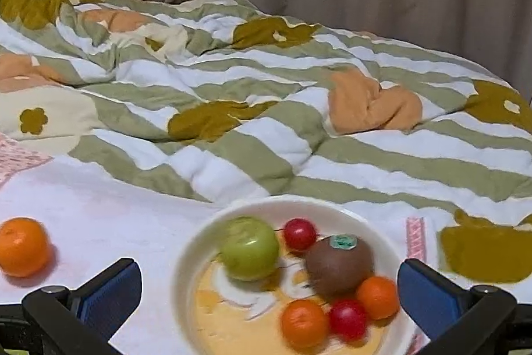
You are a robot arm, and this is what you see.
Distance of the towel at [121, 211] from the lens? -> About 42.9 cm
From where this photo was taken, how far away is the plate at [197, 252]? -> About 36.6 cm
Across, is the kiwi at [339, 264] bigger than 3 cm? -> Yes
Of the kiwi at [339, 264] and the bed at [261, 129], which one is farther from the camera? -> The bed
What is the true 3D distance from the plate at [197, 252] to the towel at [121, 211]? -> About 11.2 cm
